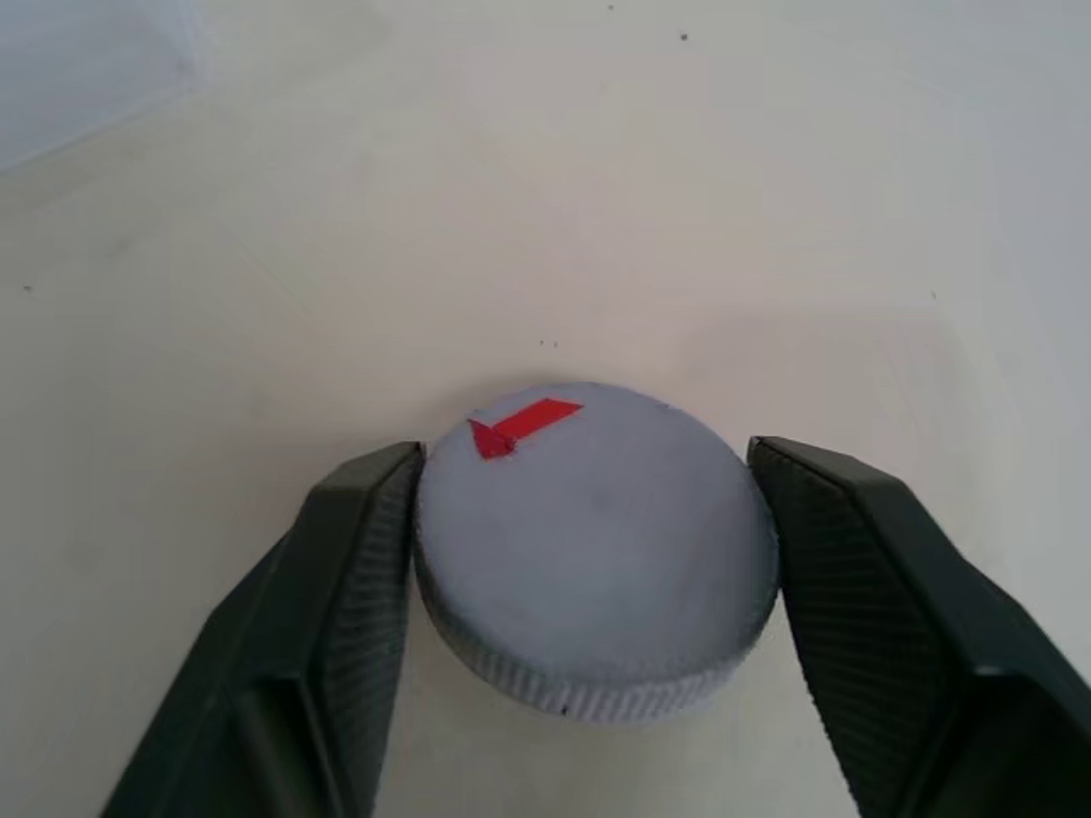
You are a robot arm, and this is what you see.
Quick check: width of the lid located at (594, 547)? Use mm. Leave out the unit.
=> 45
What's the camera depth reading for the lid located at (594, 547)? Use mm. Leave out the unit.
=> 84
